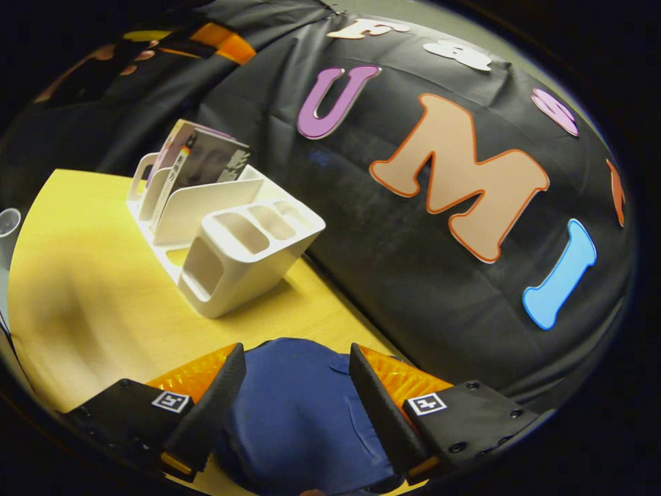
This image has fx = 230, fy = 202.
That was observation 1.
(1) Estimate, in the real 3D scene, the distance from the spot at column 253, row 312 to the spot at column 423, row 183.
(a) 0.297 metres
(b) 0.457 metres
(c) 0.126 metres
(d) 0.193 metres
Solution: (b)
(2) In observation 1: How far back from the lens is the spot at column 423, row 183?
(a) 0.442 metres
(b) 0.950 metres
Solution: (a)
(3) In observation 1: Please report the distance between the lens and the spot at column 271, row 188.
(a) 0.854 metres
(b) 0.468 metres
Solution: (b)
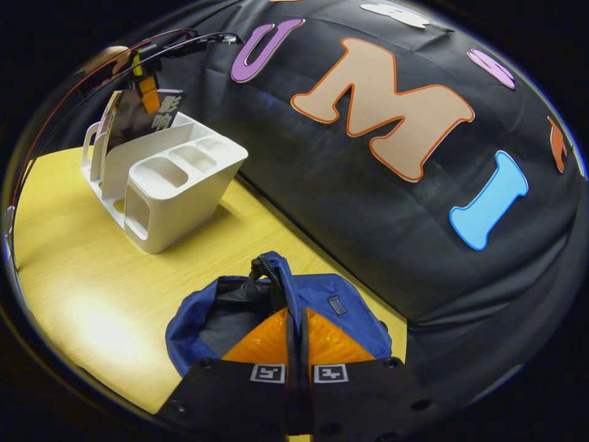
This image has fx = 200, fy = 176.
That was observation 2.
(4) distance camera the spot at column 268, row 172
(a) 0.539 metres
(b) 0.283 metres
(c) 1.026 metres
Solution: (a)
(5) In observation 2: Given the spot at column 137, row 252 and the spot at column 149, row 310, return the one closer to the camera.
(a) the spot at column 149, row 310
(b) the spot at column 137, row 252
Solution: (a)
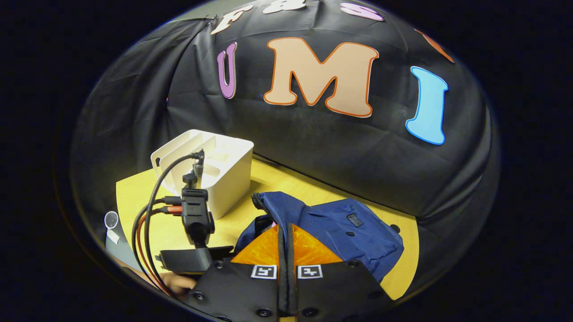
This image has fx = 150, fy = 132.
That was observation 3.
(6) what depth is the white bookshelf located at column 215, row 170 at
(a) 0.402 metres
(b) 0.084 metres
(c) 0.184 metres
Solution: (a)
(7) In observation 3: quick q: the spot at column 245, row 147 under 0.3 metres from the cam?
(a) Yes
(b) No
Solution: (b)
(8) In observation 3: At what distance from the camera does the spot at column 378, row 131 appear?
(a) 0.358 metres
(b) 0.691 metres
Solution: (a)
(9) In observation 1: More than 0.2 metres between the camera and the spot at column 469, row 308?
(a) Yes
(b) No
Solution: (a)
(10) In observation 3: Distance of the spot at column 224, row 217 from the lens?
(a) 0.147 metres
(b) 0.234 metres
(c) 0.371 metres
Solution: (c)
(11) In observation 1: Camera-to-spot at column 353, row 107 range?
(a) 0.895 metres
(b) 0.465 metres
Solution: (b)
